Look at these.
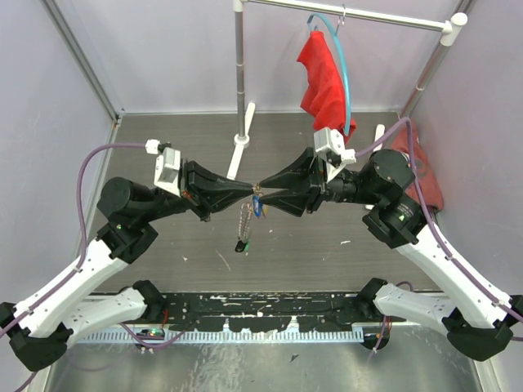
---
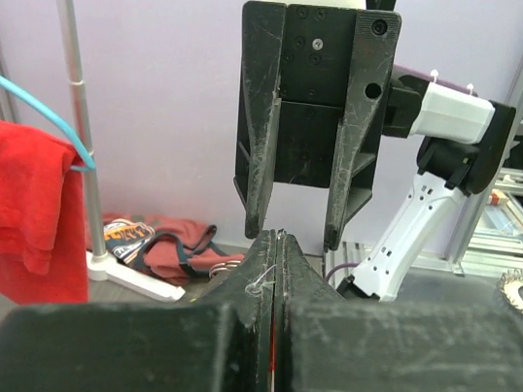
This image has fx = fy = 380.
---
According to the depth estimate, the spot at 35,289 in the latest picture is 49.2cm from the camera.
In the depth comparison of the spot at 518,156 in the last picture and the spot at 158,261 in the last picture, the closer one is the spot at 158,261 in the last picture.
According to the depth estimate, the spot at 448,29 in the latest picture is 64.5cm from the camera.
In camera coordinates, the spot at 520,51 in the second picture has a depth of 64.2cm.
